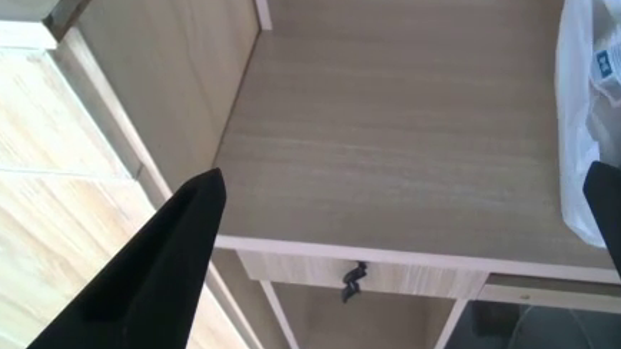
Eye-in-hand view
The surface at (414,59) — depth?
61.7 centimeters.
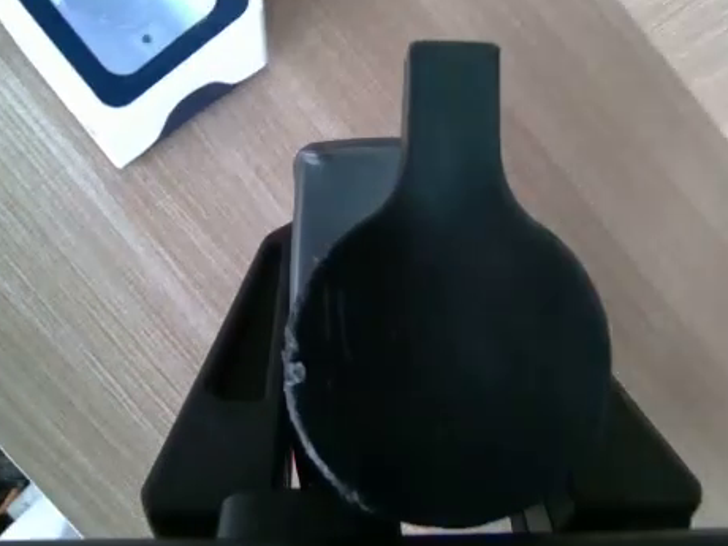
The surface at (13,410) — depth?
26.2 centimeters.
